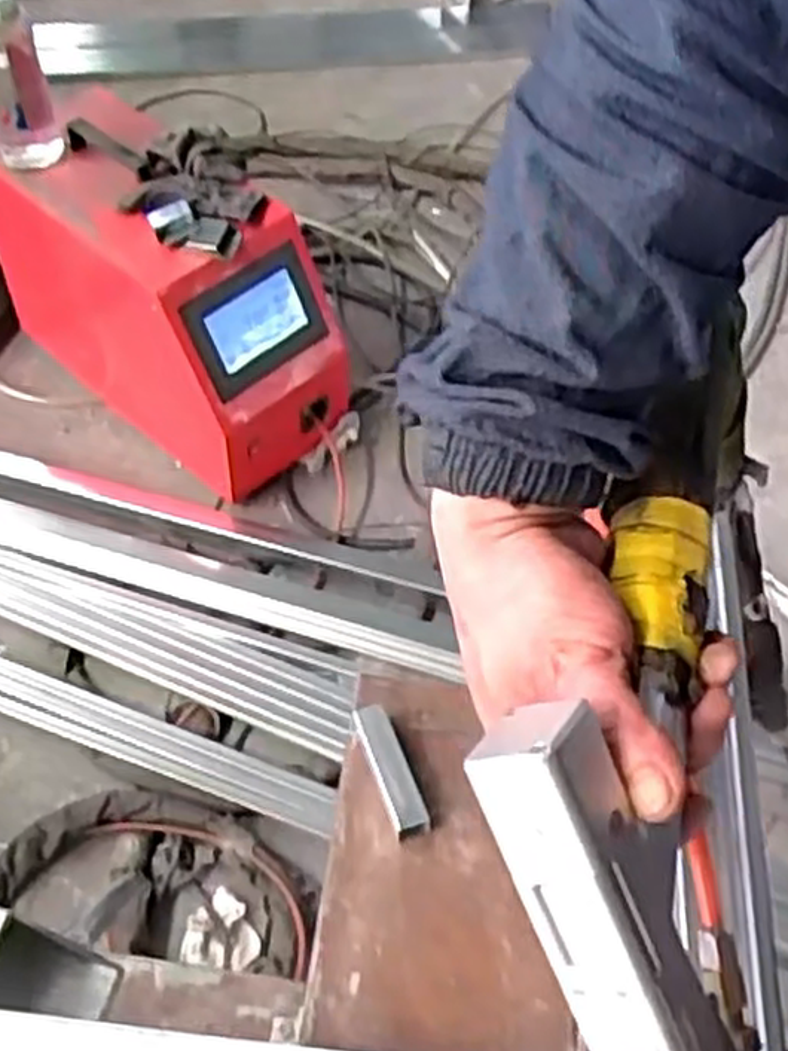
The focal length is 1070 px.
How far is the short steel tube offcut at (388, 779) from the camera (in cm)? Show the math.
Edge pixels: (364, 706), (417, 834)
Physical size ≈ 8.6 cm
Apparent size = sqrt((417 - 364)^2 + (834 - 706)^2) = 139 px
Depth = focal length * physical size / apparent size = 1070 * 8.6 / 139 = 66.2 cm
